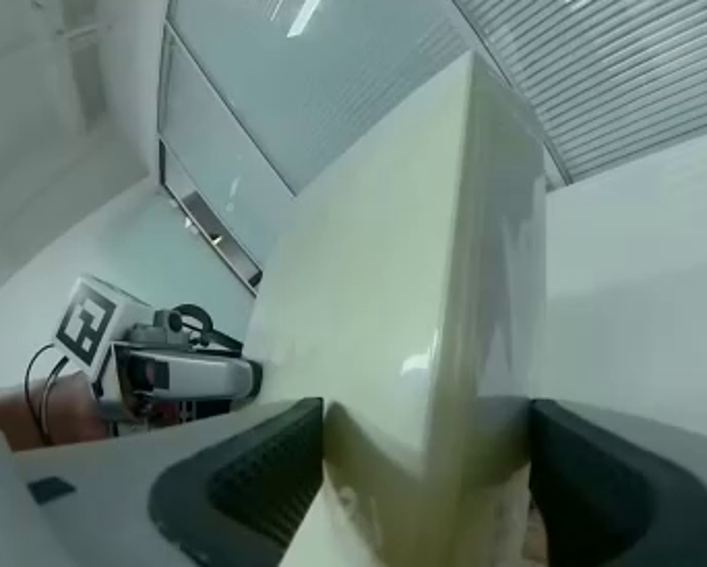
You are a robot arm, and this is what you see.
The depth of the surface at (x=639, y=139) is 43.8 centimeters.
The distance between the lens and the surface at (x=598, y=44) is 37.5 centimeters.
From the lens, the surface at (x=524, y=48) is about 48.1 centimeters away.
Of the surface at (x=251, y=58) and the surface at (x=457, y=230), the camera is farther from the surface at (x=251, y=58).
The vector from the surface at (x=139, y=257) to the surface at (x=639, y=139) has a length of 337.0 centimeters.
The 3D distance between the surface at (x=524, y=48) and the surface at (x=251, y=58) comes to 96.7 centimeters.
